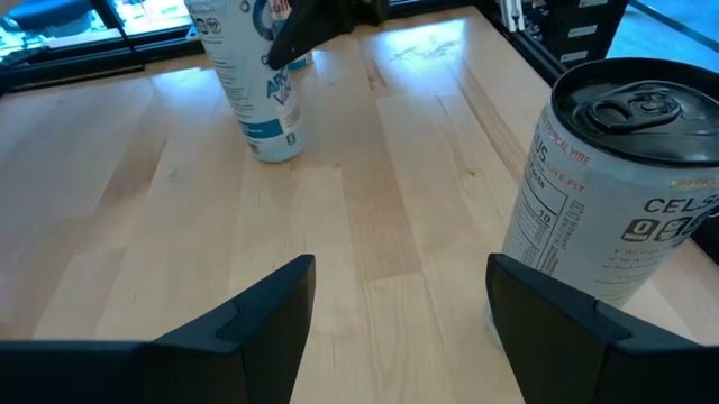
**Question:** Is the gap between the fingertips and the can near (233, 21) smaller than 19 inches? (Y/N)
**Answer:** Y.

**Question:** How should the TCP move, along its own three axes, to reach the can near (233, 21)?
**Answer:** Left by 3.9 inches, then up by 3.5 inches, then forward by 7.0 inches.

